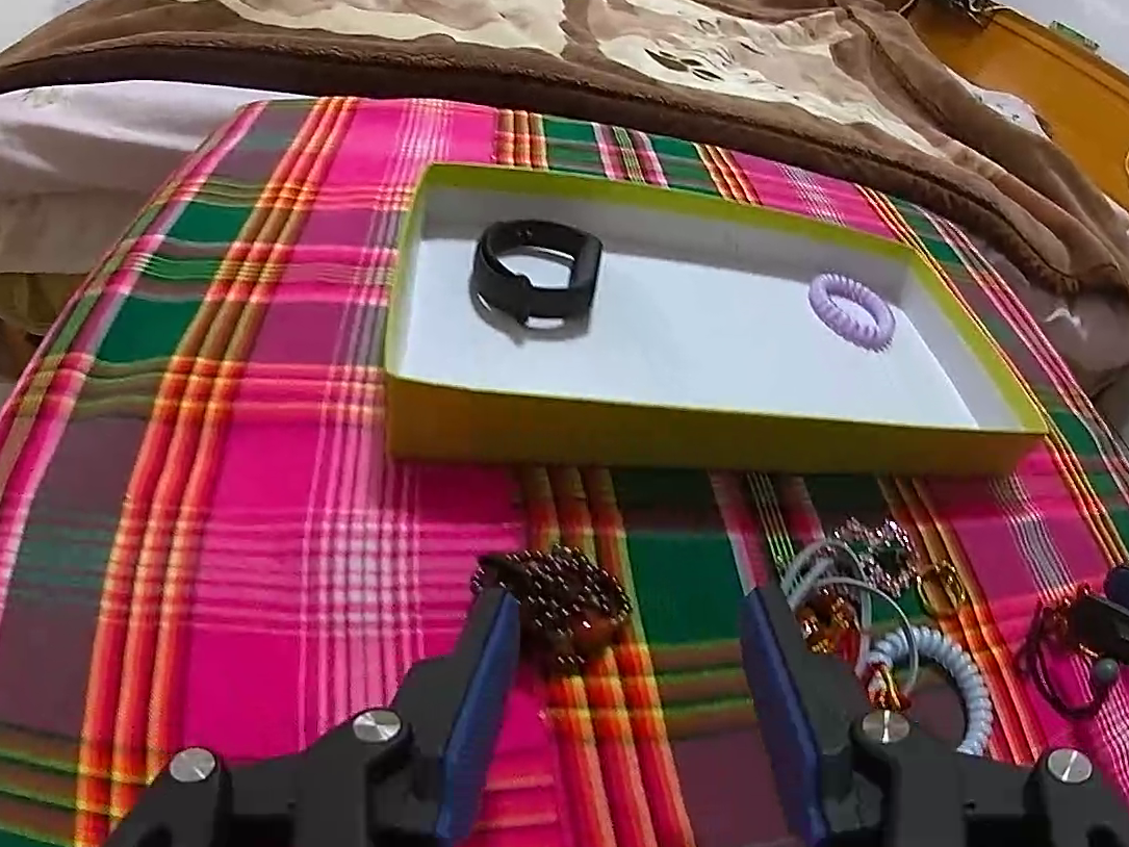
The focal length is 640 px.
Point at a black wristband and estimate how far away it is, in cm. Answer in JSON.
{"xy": [494, 283], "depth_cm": 24.3}
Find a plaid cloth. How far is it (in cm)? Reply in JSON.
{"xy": [188, 546], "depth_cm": 15.1}
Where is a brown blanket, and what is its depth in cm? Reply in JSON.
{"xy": [813, 81], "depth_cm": 111.1}
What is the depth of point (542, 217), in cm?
29.3
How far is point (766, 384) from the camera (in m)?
0.266
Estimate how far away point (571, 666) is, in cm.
16.5
